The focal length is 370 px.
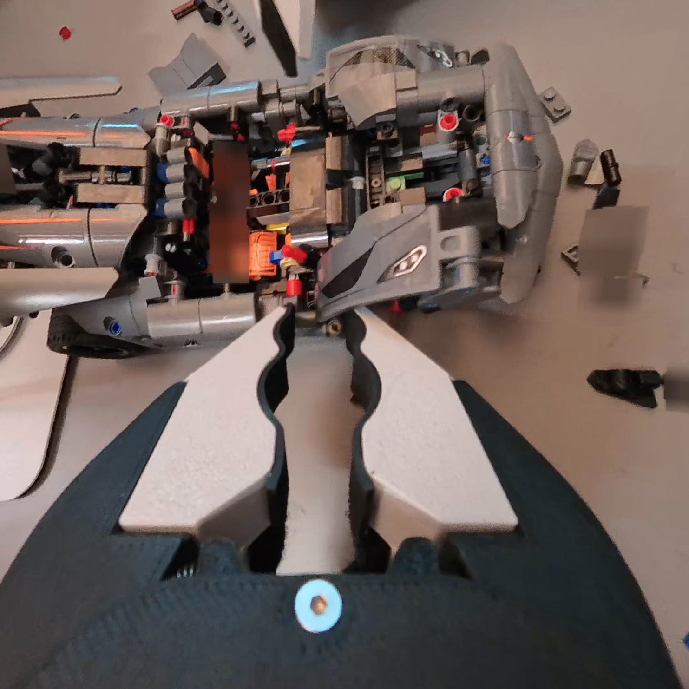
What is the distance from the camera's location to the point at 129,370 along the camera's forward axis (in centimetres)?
21.1

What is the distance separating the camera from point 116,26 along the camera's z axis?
26.3cm

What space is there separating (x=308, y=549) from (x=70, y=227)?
0.172 metres

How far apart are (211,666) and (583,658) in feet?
0.145

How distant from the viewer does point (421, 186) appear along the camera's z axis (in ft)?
0.531

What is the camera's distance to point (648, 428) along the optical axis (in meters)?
0.157

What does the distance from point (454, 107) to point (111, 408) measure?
0.228 m

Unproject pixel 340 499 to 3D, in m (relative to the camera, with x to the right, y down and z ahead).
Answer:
(-0.003, 0.072, 0.175)

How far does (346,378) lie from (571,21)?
0.689 ft

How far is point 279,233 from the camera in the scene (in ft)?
0.554

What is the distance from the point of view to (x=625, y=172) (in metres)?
0.177

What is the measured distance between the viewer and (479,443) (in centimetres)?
7.9

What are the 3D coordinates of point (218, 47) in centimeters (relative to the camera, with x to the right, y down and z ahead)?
(-8.4, -19.4, 24.0)

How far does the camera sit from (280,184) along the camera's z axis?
17.5 centimetres

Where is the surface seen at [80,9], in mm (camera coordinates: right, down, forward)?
(-204, -258, 275)

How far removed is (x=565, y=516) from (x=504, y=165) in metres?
0.115

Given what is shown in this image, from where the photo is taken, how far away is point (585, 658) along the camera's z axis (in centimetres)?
4.7

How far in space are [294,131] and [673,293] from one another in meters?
0.176
